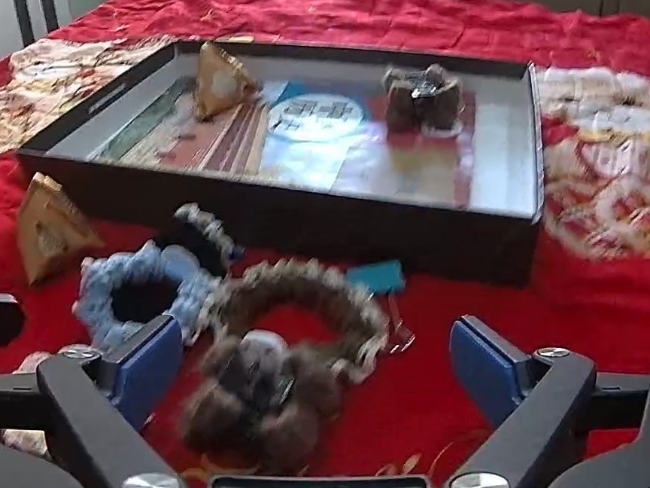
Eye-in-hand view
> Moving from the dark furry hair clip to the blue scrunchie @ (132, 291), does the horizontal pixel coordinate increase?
no
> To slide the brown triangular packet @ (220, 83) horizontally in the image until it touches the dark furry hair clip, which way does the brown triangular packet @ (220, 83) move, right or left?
right
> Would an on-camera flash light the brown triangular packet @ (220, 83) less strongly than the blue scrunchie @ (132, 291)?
yes
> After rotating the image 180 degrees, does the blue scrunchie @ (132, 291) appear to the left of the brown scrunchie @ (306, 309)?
no
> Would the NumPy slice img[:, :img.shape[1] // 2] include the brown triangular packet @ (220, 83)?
yes
